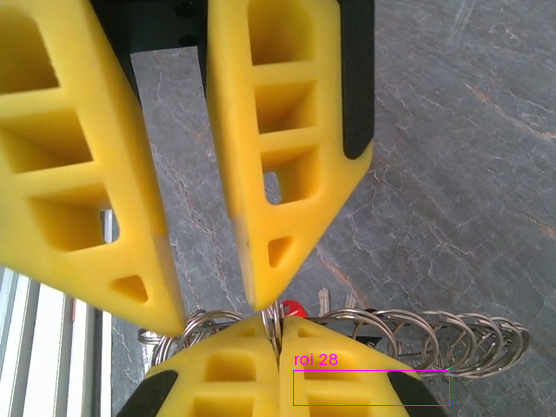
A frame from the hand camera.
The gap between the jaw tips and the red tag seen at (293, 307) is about 162 mm.
